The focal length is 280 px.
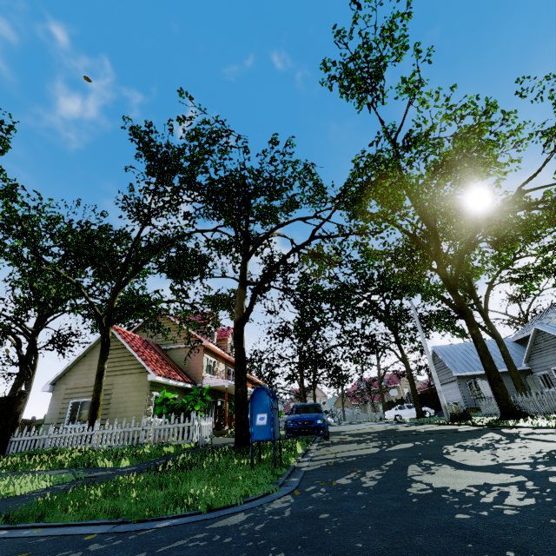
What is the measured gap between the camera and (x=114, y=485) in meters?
3.52

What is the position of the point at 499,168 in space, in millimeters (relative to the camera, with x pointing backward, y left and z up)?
(-14445, -11534, 5710)

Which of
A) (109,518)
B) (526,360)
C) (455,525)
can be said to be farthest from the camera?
(526,360)

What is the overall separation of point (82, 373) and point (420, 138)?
19925 millimetres

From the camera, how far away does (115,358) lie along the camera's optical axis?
16406 mm

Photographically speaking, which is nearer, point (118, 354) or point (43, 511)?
point (43, 511)

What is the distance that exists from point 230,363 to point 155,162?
19592mm

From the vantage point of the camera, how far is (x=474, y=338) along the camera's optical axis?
44.4 feet

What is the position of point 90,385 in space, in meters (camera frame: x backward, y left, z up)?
(-15.88, 10.69, -6.13)

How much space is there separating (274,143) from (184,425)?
34.3ft

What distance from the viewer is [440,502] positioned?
2.35m

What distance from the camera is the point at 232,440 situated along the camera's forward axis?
14.3 m

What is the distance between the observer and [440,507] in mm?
2223

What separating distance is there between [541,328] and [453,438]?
68.2 ft

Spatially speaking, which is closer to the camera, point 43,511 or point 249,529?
point 249,529

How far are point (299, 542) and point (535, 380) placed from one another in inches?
1309

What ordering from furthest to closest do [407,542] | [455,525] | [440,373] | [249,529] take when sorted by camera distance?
1. [440,373]
2. [249,529]
3. [455,525]
4. [407,542]

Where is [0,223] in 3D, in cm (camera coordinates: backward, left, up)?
(-976, 974, 191)

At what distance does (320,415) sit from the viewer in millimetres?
11273

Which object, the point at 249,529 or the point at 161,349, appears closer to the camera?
the point at 249,529

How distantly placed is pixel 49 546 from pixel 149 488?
1.47m

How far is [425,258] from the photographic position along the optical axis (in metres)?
18.0

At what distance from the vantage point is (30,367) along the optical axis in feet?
76.4
